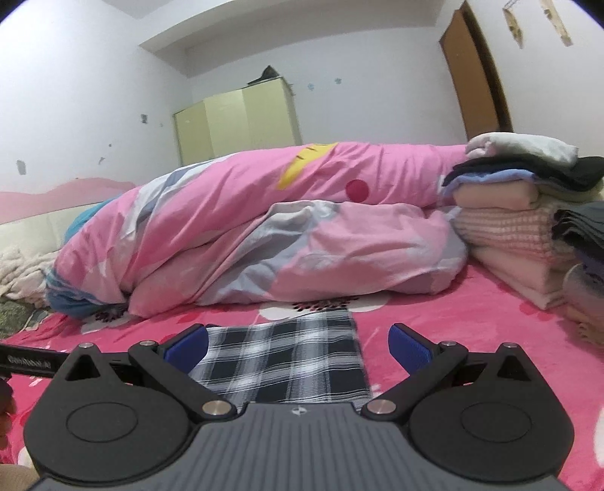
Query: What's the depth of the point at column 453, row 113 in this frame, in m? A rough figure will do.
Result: approx. 1.87 m
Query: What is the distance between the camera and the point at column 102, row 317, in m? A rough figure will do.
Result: approx. 0.64 m
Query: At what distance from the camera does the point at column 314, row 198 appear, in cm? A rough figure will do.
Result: approx. 54 cm
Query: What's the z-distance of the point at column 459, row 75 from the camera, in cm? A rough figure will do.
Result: approx. 163 cm
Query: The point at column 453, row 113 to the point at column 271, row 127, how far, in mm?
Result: approx. 1508 mm
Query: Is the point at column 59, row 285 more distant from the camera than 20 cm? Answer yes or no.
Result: yes
